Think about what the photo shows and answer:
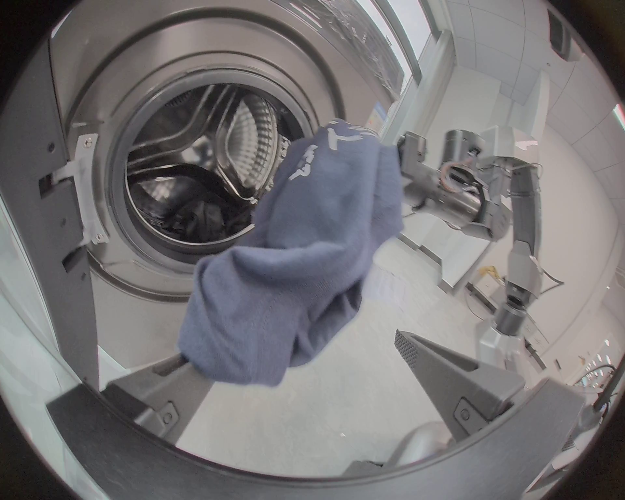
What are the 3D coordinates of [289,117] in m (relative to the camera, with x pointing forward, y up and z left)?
(0.207, 0.191, 0.032)

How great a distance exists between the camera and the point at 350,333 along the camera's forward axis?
66.3 centimetres

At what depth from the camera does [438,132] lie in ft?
5.240

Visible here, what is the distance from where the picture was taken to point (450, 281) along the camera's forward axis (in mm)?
1500

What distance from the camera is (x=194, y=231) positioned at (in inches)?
12.02

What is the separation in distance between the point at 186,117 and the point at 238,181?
0.240 metres

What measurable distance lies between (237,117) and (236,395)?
742 mm

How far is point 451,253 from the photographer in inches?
80.83

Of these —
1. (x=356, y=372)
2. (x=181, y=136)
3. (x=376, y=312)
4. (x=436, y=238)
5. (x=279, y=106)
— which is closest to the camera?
(x=279, y=106)

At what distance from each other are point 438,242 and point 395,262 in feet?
3.991

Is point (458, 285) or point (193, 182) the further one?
point (458, 285)

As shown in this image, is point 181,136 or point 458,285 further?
point 458,285

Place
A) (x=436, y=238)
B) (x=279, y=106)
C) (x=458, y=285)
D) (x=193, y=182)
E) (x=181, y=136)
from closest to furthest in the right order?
1. (x=279, y=106)
2. (x=181, y=136)
3. (x=193, y=182)
4. (x=458, y=285)
5. (x=436, y=238)

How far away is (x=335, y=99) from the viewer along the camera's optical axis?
215 mm

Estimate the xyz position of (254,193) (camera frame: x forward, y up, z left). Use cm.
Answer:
(55.6, 19.5, 19.9)

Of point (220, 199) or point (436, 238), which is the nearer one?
point (220, 199)

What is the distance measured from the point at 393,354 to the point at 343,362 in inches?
10.66

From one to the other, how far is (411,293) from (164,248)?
1431mm

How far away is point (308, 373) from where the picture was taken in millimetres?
464

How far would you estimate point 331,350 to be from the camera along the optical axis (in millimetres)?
567

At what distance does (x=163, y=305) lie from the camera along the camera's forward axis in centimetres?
23.1

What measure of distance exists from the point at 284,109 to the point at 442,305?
1731mm

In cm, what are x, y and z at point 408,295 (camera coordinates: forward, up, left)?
(112.7, -34.8, -71.6)
